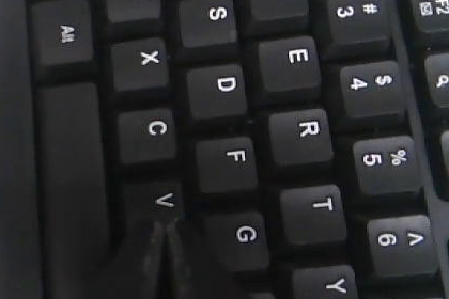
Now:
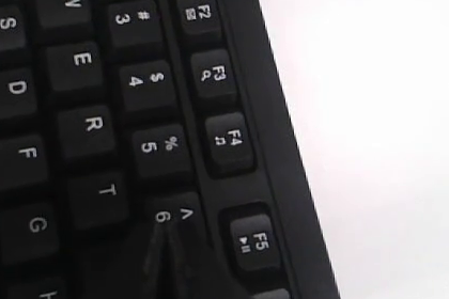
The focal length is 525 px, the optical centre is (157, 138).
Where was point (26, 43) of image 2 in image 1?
[236, 36]
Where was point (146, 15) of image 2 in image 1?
[373, 8]
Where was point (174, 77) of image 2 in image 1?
[402, 80]
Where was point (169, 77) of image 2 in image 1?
[398, 80]
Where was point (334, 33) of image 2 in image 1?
out of view
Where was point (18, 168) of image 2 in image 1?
[226, 171]
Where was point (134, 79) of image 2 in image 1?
[356, 81]
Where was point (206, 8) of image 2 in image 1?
[445, 2]
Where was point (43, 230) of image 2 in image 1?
[251, 240]
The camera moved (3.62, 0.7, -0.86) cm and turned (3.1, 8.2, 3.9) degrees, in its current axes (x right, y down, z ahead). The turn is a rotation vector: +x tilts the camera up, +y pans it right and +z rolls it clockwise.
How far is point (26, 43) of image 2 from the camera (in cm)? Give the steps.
Match in image 1: (236, 36)
Lens distortion: small
Without the rotation = (236, 36) rotated by (-3.1, -8.2, -3.9) degrees = (154, 64)
Shift in x = 154 - 26 = 128 px
Pixels from centre = 154 - 157 = -3 px
Depth = (focal length × move right - pixels from centre × move ahead) / shift = (525 × 3.62 - (-3) × (-0.86)) / 128 = (1900.5 - 2.58) / 128 = 1897.92 / 128 = 14.8 cm
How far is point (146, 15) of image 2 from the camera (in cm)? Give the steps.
Match in image 1: (373, 8)
Lens distortion: small
Without the rotation = (373, 8) rotated by (-3.1, -8.2, -3.9) degrees = (280, 32)
Shift in x = 280 - 146 = 134 px
Pixels from centre = 280 - 157 = 123 px
Depth = (focal length × move right - pixels from centre × move ahead) / shift = (525 × 3.62 - 123 × (-0.86)) / 134 = (1900.5 - (-105.78)) / 134 = 2006.28 / 134 = 15.0 cm
